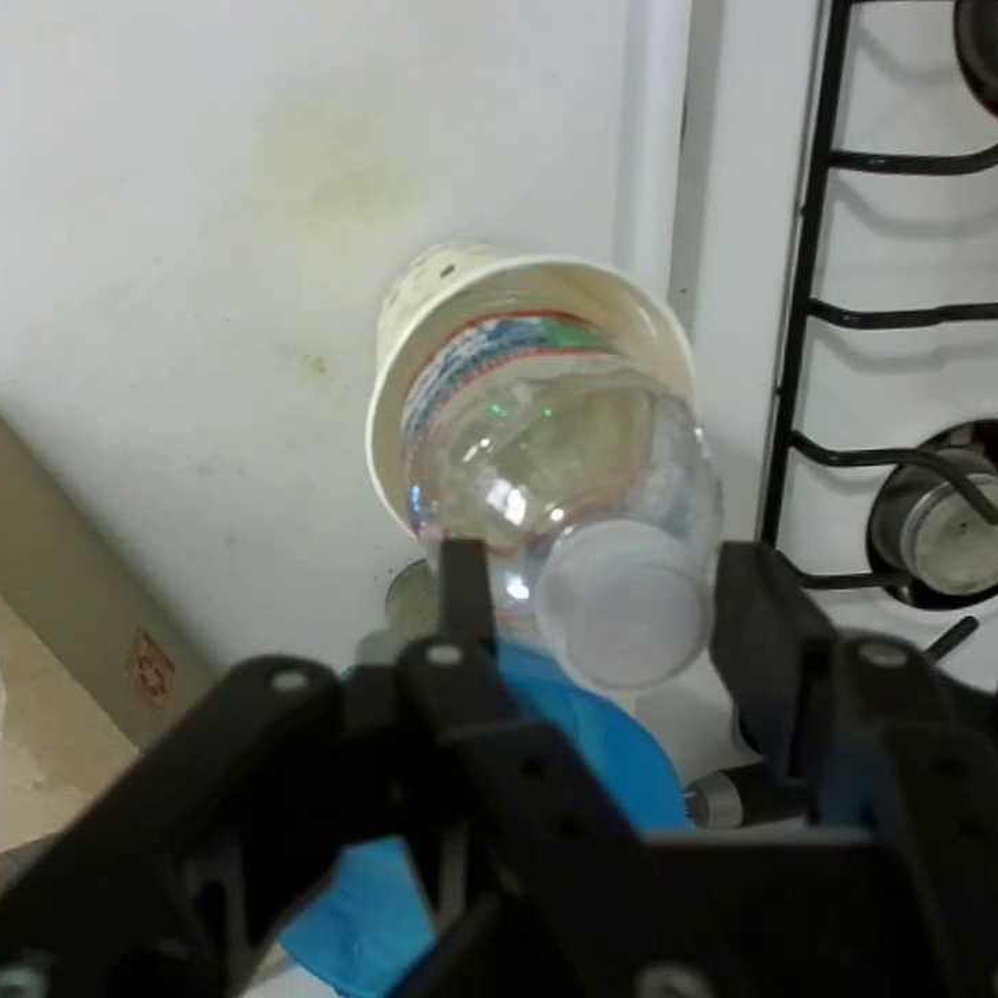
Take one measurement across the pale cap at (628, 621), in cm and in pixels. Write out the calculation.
True span ~ 2.9 cm
Edge pixels: (578, 527), (661, 682)
Span in pixels = sqrt((661 - 578)**2 + (682 - 527)**2) = 176 px
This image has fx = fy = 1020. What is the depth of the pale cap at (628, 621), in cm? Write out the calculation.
Depth = focal length * true span / span in pixels = 1020 * 2.9 / 176 = 16.8 cm
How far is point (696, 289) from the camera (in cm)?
40.4
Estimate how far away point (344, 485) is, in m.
0.38
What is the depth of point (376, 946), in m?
0.31
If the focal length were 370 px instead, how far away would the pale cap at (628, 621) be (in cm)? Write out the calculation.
Depth = focal length * true span / span in pixels = 370 * 2.9 / 176 = 6.1 cm
